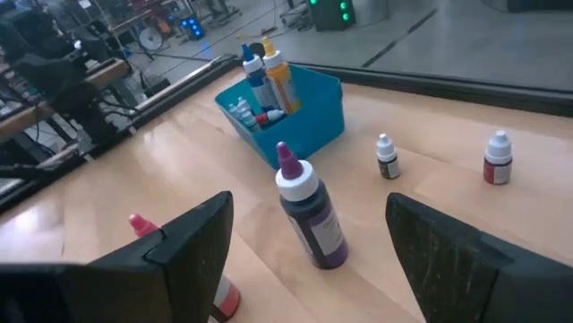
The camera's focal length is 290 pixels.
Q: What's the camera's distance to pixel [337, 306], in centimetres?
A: Around 21.3 centimetres
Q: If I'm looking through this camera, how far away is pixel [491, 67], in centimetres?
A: Around 173.6 centimetres
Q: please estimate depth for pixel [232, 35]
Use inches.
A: Around 167.5 inches
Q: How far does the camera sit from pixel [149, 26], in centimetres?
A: Around 430.6 centimetres
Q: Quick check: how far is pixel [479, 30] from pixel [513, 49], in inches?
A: Around 16.5 inches
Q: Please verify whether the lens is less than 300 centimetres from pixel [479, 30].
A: Yes
